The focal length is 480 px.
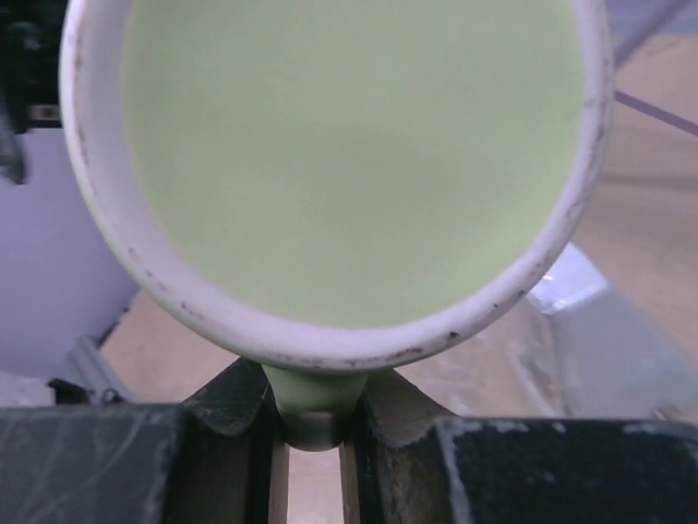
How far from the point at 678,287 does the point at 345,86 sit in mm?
435

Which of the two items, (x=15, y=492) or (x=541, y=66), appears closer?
(x=15, y=492)

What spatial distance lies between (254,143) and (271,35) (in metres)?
0.016

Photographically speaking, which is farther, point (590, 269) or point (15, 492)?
point (590, 269)

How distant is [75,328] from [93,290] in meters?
0.073

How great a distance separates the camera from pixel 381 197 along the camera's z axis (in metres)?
0.070

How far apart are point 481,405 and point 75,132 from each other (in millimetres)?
427

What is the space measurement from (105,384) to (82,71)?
764mm

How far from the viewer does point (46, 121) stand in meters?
0.270

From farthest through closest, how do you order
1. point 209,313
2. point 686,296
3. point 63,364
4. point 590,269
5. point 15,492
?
1. point 63,364
2. point 686,296
3. point 590,269
4. point 209,313
5. point 15,492

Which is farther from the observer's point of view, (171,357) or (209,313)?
(171,357)

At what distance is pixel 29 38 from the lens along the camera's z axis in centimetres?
24.4

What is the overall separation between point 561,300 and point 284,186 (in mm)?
212

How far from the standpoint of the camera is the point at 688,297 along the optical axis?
1.305 ft

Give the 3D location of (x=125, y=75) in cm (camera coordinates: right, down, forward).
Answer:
(-3.1, -2.6, 6.4)

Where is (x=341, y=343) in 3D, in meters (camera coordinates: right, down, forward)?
(-0.001, 0.011, 0.067)

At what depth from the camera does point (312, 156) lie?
2.73 inches

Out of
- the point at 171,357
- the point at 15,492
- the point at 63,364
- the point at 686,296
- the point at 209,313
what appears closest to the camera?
the point at 15,492

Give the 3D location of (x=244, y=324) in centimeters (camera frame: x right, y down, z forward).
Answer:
(-1.5, 0.9, 6.6)

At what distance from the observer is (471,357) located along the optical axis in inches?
18.07

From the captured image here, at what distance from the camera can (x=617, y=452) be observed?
1.45 inches

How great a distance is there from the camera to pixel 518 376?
429mm

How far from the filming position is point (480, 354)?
457 mm
